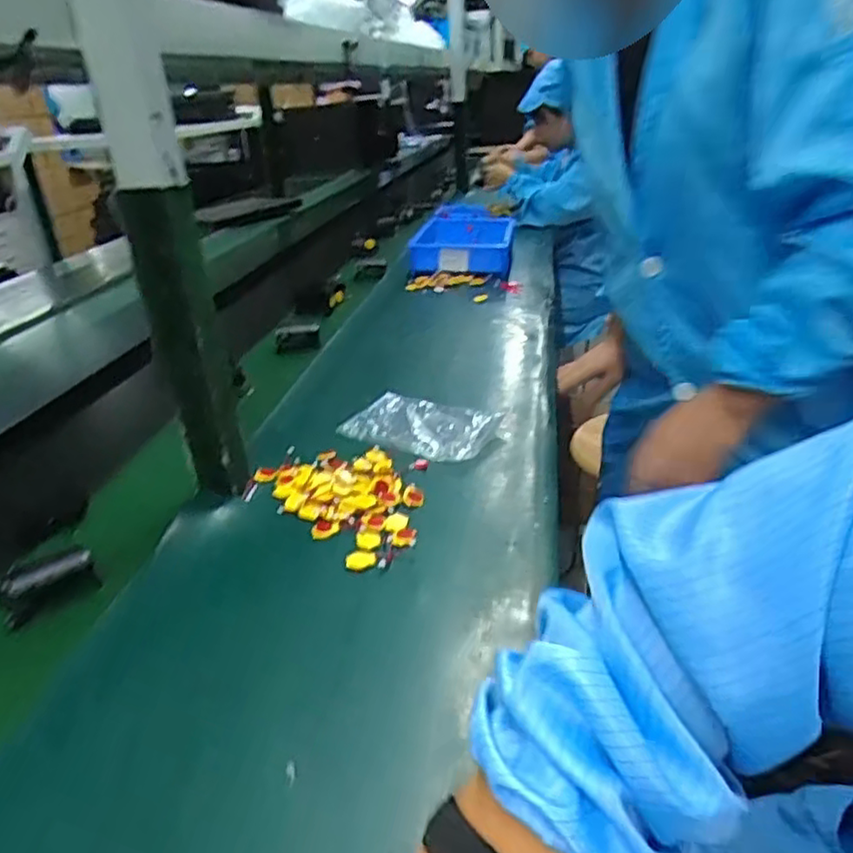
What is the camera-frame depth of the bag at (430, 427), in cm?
80.6
